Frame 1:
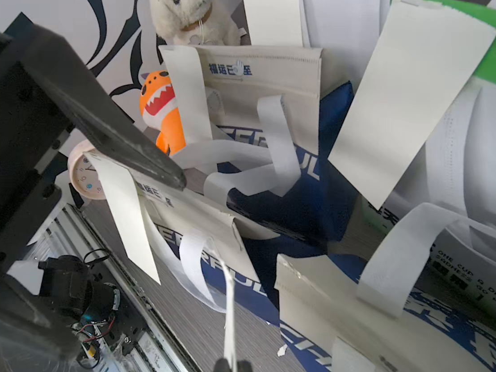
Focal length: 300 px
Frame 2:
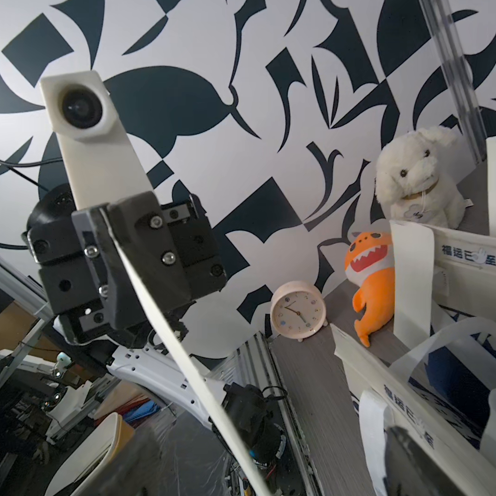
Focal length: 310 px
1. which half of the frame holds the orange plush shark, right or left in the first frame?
left
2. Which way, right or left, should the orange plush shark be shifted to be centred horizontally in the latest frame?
left
